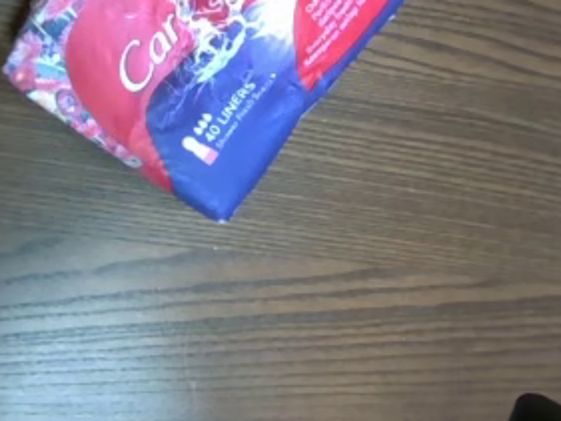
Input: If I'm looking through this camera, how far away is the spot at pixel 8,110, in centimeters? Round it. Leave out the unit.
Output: 29
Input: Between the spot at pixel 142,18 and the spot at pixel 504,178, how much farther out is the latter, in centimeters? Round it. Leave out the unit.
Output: 14
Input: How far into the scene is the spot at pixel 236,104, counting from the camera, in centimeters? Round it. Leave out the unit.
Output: 26
